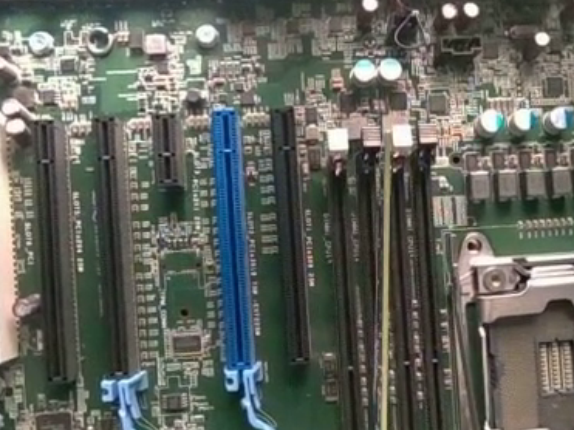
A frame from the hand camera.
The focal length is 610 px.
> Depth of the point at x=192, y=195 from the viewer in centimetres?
Around 22.6 centimeters.
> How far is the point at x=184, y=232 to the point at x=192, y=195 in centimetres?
Around 1.4 centimeters.
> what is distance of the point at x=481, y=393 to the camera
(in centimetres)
Around 21.7 centimeters.
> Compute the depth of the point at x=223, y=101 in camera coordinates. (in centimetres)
Around 22.7 centimeters.
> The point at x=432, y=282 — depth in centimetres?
Around 21.9 centimeters.
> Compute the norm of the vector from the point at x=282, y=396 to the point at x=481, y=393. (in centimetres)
Around 7.3 centimeters.
